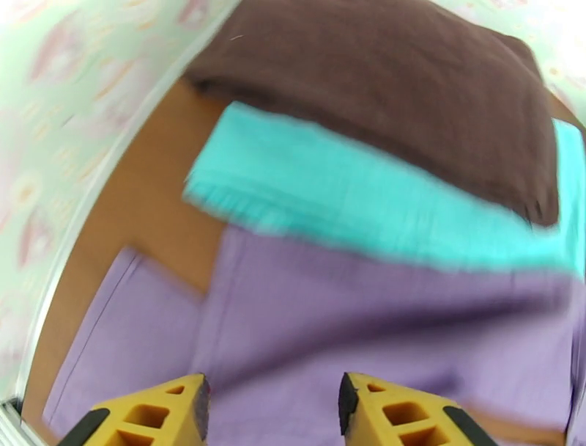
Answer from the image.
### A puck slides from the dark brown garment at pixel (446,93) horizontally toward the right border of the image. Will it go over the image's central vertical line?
no

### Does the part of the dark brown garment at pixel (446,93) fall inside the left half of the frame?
no

